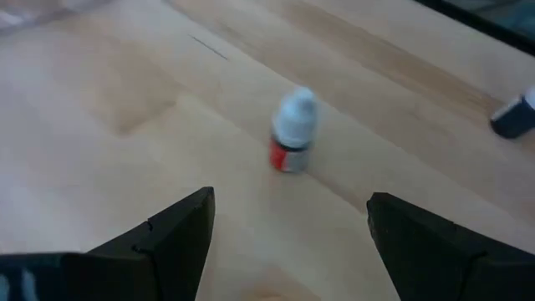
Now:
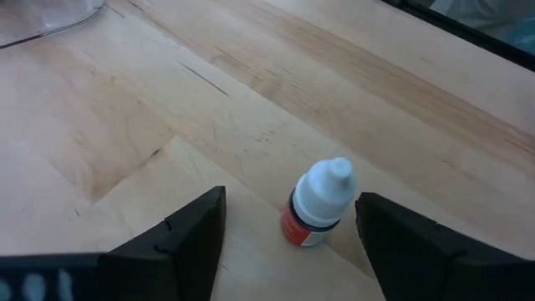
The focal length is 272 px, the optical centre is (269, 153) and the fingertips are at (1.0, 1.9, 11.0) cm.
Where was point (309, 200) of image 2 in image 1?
[285, 124]
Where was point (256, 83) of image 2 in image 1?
[252, 50]
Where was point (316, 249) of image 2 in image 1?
[300, 175]
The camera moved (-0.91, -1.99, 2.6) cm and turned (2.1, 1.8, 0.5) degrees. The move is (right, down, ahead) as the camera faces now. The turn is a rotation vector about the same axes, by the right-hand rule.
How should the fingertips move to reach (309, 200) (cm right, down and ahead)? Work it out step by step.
Match in image 1: (285, 124)
Lens distortion: small
With the camera's turn undone = (285, 124) rotated by (-2.1, -1.8, -0.5) degrees = (276, 134)
Disparity in y = 134 - 200 = -66 px
Pixels from centre = 134 - 153 = -19 px
Depth = (focal length * move down - pixels from centre * move ahead) / disparity = (272 * (-1.99) - (-19) * 2.6) / (-66) = (-541.28 - (-49.4)) / (-66) = -491.88 / (-66) = 7.5 cm
Right of the camera = (x - centre x) * depth / focal length = (309 - 269) * 7.5 / 272 = 1.1 cm
Down from the camera = (y - centre y) * depth / focal length = (200 - 153) * 7.5 / 272 = 1.3 cm
Offset = (right, down, depth) - fingertips = (1.1, 1.3, 7.5) - (1.0, 1.9, 11.0) = (0.1, -0.6, -3.5) cm
Is that point where the fingertips would close? maybe
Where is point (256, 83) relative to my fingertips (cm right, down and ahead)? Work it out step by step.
Match in image 1: (252, 50)
Lens distortion: small
With the camera's turn undone = (252, 50) rotated by (-2.1, -1.8, -0.5) degrees = (243, 61)
Disparity in y = 61 - 83 = -22 px
Pixels from centre = 61 - 153 = -92 px
Depth = (focal length * move down - pixels from centre * move ahead) / disparity = (272 * (-1.99) - (-92) * 2.6) / (-22) = (-541.28 - (-239.2)) / (-22) = -302.08 / (-22) = 13.7 cm
Right of the camera = (x - centre x) * depth / focal length = (256 - 269) * 13.7 / 272 = -0.7 cm
Down from the camera = (y - centre y) * depth / focal length = (83 - 153) * 13.7 / 272 = -3.5 cm
Offset = (right, down, depth) - fingertips = (-0.7, -3.5, 13.7) - (1.0, 1.9, 11.0) = (-1.7, -5.4, 2.7) cm
Is that point where the fingertips would close? no
